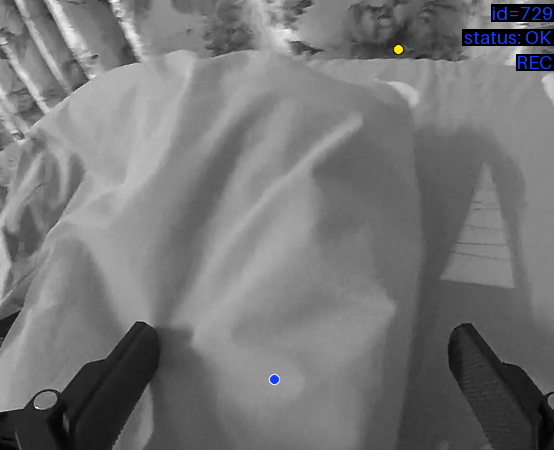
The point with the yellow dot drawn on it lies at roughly 0.356 meters from the camera.
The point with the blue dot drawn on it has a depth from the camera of 0.098 meters.
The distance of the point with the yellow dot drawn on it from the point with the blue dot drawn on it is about 0.385 meters.
